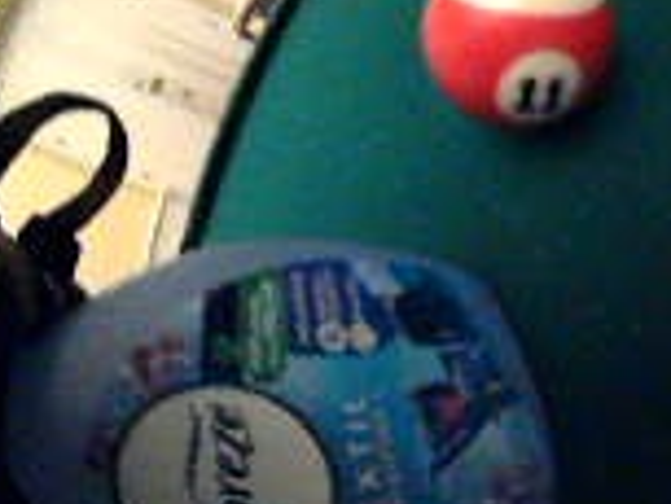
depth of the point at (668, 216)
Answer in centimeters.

6.6 centimeters.

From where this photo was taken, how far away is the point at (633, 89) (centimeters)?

7.6 centimeters.

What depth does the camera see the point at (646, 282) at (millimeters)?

70 millimeters.

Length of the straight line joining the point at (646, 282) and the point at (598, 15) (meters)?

0.071 meters.

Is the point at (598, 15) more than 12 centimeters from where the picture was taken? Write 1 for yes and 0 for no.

0

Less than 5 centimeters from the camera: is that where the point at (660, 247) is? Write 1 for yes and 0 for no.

0

